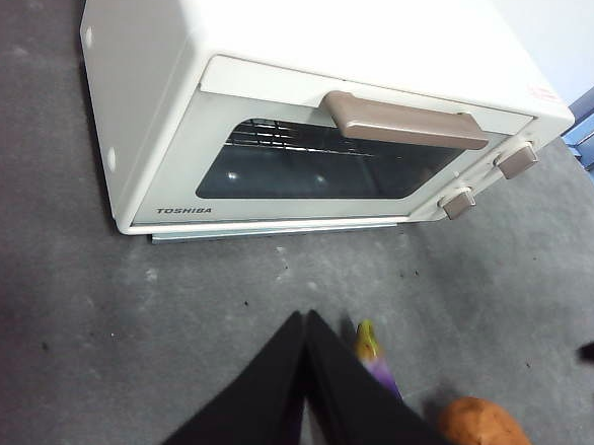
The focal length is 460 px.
**Question:** How far must the arm move sideways so the gripper is aligned with the beige handle at (360,118)? A rough figure will do.
**Answer:** right 1 inch

**Question:** how far ahead of the gripper tips is the beige handle at (360,118) along its axis
A rough figure will do.
**Answer:** 6 inches

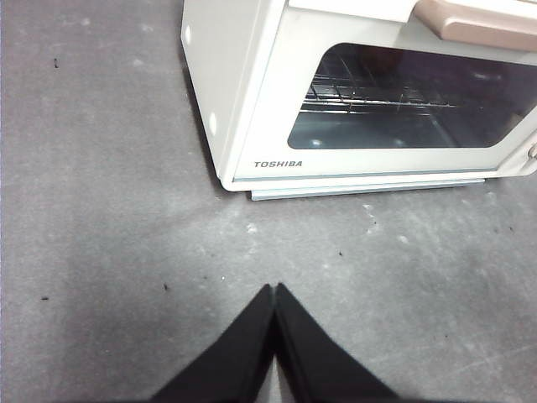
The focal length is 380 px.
**Question:** How far must the arm move sideways so the gripper is aligned with the beige handle at (454,21)? A rough figure will do.
**Answer:** right 4 inches

**Question:** how far ahead of the gripper tips is the beige handle at (454,21) along its axis
A rough figure will do.
**Answer:** 4 inches

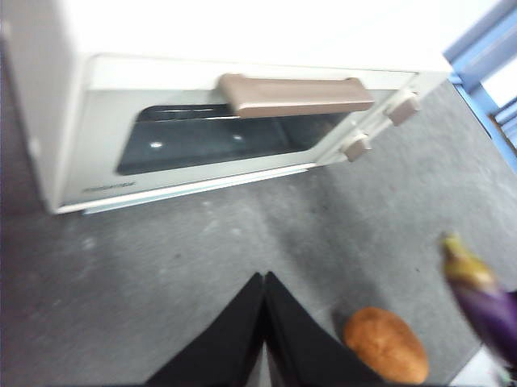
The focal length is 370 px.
**Question:** How far must the arm move sideways so the gripper is aligned with the eggplant at (489,306)? A rough figure will do.
**Answer:** right 6 inches

**Question:** how far ahead of the gripper tips is the beige handle at (254,97) along its axis
A rough figure will do.
**Answer:** 5 inches

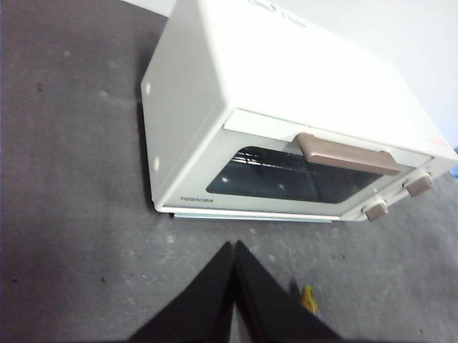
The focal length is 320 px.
**Question:** How far must the arm move sideways so the gripper is aligned with the beige handle at (320,151)? A rough figure will do.
**Answer:** right 3 inches

**Question:** how far ahead of the gripper tips is the beige handle at (320,151) along its axis
A rough figure will do.
**Answer:** 7 inches

